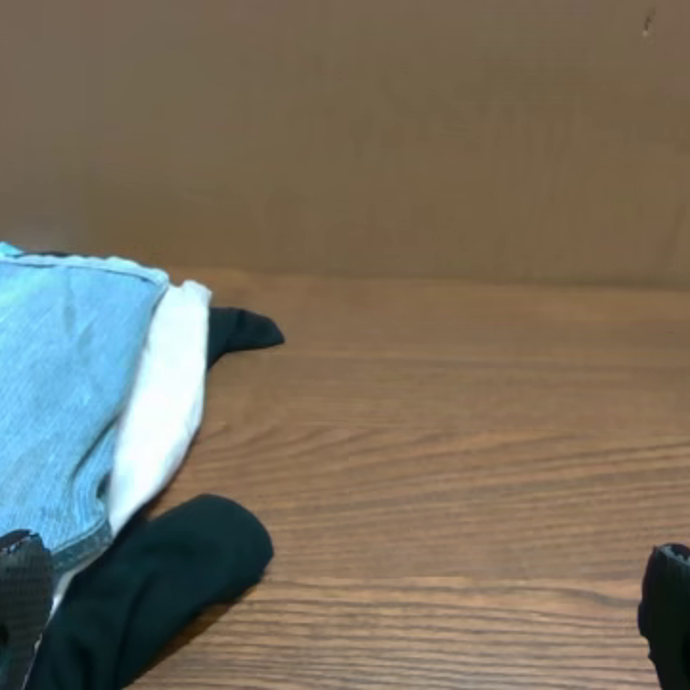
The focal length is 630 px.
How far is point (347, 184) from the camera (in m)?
0.576
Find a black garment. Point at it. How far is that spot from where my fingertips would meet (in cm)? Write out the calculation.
Where the fingertips would meet: pixel (344, 567), depth ≈ 9.5 cm
Black garment: pixel (184, 558), depth ≈ 27.2 cm
Forward = object depth − fingertip depth = 27.2 − 9.5 = 17.7 cm
Right of the fingertips ≈ -7.2 cm
Down from the fingertips ≈ 5.9 cm
Distance = √(forward² + right² + down²) = √(17.7² + (-7.2)² + 5.9²) = 20.0 cm
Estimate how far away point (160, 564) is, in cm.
26.7
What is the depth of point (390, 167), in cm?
57.0
